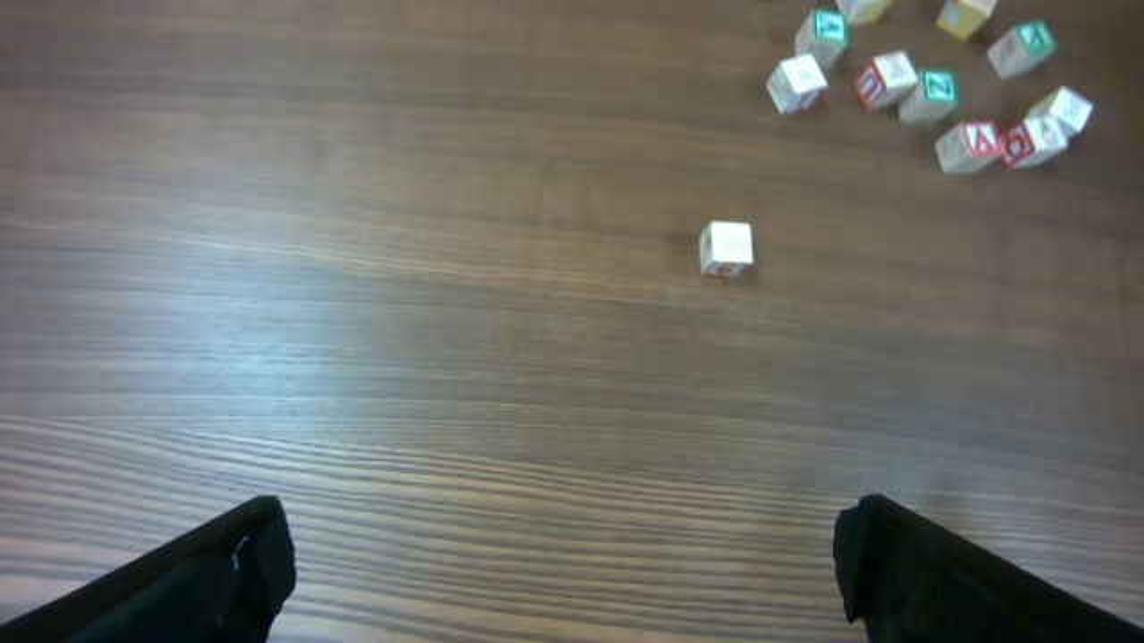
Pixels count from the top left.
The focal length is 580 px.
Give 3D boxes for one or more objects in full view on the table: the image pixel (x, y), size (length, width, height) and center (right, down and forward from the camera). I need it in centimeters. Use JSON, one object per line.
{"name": "white letter cube", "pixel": [724, 247], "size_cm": [3.1, 3.1, 3.1], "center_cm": [11.0, -4.9, 42.5]}
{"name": "white letter cube", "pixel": [796, 83], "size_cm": [3.5, 3.1, 3.1], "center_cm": [18.0, -18.9, 46.8]}
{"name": "white letter cube", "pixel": [969, 147], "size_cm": [3.4, 3.2, 3.0], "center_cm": [32.1, -14.0, 46.9]}
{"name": "white letter cube", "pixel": [935, 95], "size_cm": [3.3, 3.2, 3.0], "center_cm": [29.3, -18.5, 47.8]}
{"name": "white letter cube", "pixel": [889, 77], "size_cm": [3.6, 3.2, 3.0], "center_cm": [25.8, -19.8, 47.8]}

